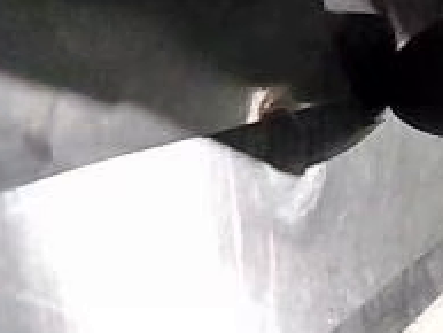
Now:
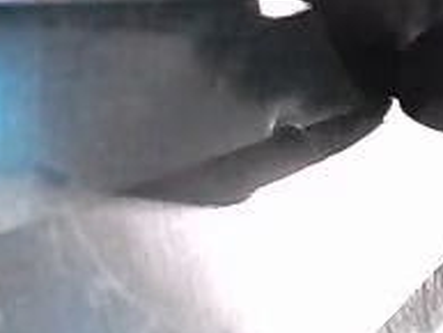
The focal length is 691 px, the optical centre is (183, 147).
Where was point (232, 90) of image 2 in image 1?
moved
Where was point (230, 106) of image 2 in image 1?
moved
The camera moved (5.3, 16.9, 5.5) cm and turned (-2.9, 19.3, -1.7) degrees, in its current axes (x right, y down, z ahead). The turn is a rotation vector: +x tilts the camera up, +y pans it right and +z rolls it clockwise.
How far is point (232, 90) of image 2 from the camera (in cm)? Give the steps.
Same point in image 1: it moved, so can't triangulate
Estimated depth ≈ 8.8 cm
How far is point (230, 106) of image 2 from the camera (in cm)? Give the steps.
Same point in image 1: it moved, so can't triangulate
Estimated depth ≈ 8.7 cm
